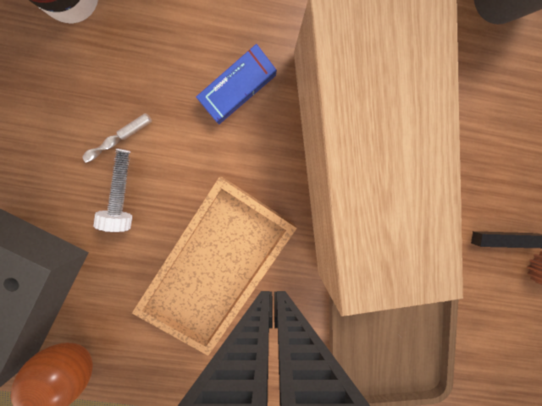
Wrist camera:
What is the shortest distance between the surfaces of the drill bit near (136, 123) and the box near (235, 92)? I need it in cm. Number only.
4.7
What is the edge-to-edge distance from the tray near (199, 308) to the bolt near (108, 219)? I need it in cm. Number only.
4.4
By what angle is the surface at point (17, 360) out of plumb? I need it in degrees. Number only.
0
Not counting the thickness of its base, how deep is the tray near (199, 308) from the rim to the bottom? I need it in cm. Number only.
1.1
